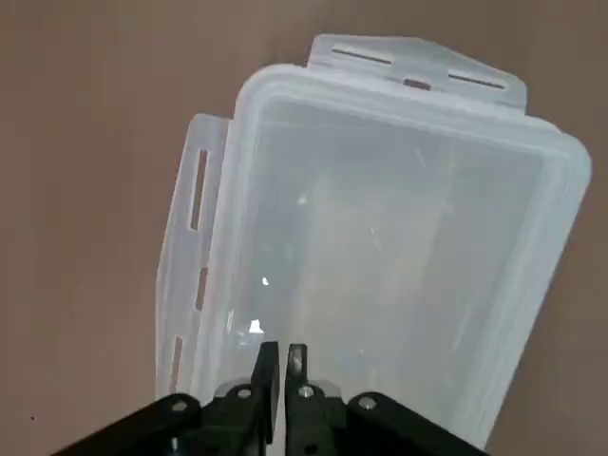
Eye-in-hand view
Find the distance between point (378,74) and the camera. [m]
0.234

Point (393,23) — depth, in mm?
249

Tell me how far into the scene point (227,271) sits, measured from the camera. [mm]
187

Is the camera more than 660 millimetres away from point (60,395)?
no

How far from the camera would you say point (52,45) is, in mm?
262

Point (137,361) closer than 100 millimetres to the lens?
no

